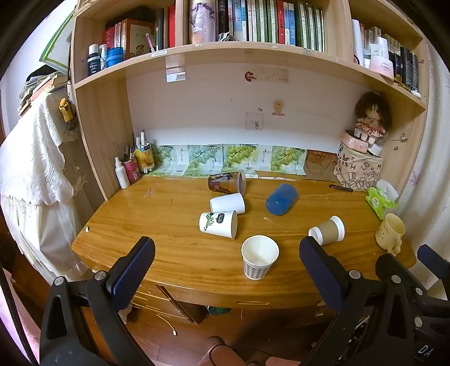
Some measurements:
width check, the blue cup @ (281, 199) vs 0.1 m: is it wider
Answer yes or no. -> no
camera to the brown sleeved cup @ (328, 231) distance pls
I need it in m. A rough figure will do. -> 0.36 m
Find the real distance, not the image one, between the blue cup @ (281, 199) and the wooden desk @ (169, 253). I need it in m. A rough figure will do. -> 0.33 m
